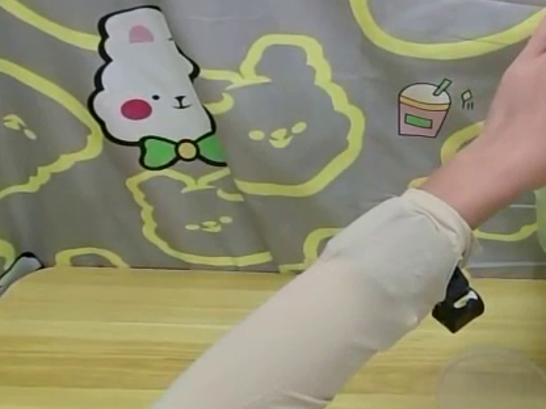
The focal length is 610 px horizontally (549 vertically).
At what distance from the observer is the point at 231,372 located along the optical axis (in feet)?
1.047

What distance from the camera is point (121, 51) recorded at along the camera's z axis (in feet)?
2.092

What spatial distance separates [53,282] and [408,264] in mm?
579

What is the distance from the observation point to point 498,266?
0.711m

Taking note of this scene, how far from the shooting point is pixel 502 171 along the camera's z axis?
343 mm

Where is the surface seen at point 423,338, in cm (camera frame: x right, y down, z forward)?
(16.5, 16.7, 66.8)

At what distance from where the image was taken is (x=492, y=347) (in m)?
0.628

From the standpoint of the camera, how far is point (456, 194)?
1.138 ft

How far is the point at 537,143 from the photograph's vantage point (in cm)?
34.0

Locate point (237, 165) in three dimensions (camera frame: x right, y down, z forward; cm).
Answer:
(-3.3, -4.4, 65.4)

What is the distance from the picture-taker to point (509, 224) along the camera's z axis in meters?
0.670

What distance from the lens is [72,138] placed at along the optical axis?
28.03 inches

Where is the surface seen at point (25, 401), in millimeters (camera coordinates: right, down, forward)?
(-221, 205, 666)
